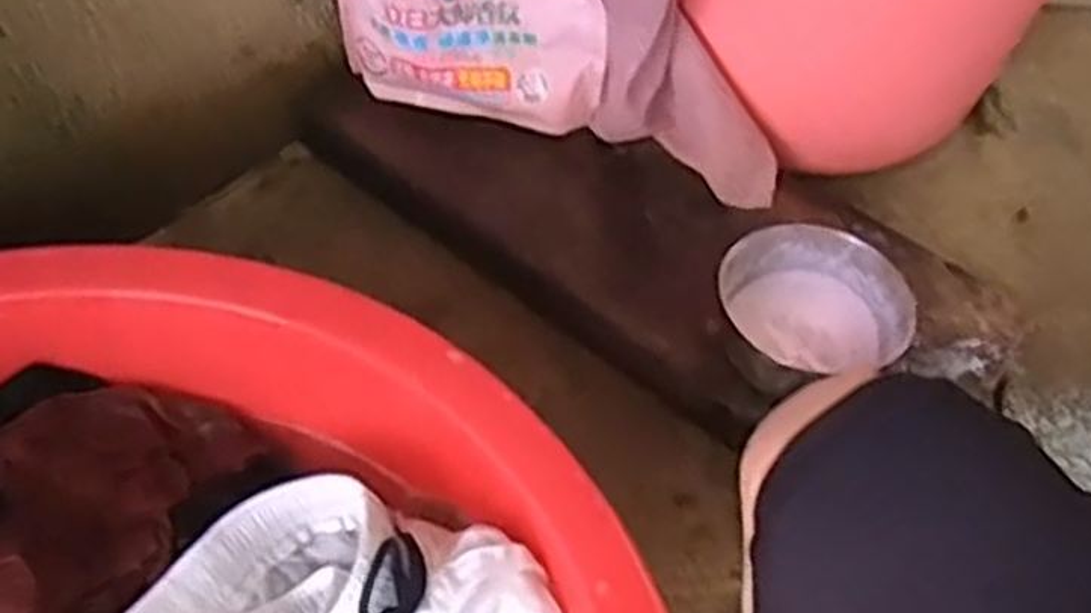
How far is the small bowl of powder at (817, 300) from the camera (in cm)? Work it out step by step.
Opposite edges: (719, 300), (916, 301)
Actual span ≈ 14.6 cm
Span in the image = √((916 - 719)² + (301 - 300)²) = 197 px
Focal length ≈ 1110 px
Depth = focal length · actual span / span in the image = 1110 · 14.6 / 197 = 82.3 cm
